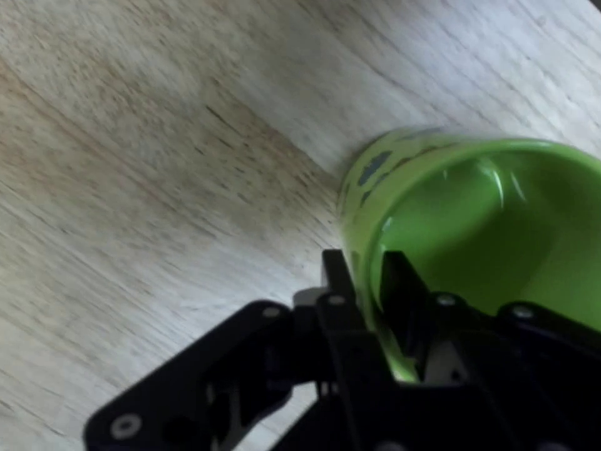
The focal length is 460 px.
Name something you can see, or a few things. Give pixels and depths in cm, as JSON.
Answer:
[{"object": "cup", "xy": [574, 245], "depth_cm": 18.3}]

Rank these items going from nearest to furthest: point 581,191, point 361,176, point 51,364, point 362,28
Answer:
point 581,191 → point 361,176 → point 362,28 → point 51,364

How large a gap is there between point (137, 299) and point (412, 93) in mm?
171

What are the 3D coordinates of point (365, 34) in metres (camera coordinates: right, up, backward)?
(0.030, 0.089, -0.216)

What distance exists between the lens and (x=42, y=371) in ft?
0.775

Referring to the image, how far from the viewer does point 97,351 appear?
0.236 m

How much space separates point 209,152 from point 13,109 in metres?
0.093

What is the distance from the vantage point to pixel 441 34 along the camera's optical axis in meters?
0.219

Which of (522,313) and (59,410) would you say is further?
(59,410)

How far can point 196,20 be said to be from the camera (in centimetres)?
20.9

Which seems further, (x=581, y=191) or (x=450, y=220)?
(x=450, y=220)

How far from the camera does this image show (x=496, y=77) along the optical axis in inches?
8.86

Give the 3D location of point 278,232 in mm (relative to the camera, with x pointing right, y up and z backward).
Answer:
(-11, -3, -231)

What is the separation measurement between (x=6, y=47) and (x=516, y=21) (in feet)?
0.775

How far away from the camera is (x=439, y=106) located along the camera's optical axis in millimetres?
226

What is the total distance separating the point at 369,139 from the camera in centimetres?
22.6

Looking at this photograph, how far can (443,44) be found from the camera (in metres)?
0.220

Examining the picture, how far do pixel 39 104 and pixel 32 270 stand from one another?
82 mm
